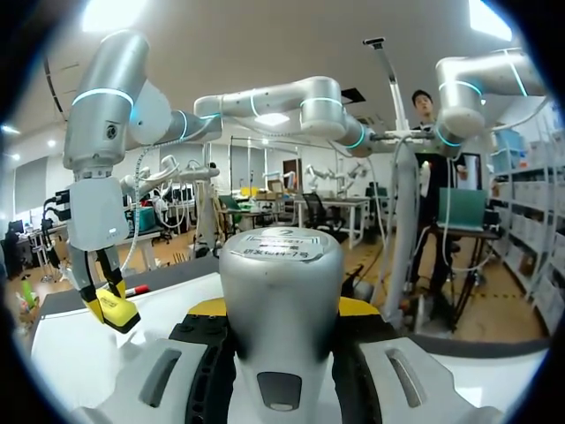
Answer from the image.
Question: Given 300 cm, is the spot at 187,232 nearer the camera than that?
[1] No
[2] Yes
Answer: [1]

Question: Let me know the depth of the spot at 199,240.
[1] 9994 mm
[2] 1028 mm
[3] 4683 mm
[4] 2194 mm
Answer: [4]

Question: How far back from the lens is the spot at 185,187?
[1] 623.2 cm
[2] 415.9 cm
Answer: [2]

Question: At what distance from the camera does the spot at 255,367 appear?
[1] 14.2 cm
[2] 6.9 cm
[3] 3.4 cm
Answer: [2]

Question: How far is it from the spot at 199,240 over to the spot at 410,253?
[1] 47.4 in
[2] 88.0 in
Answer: [2]

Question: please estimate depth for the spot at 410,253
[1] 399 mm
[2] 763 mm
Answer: [2]

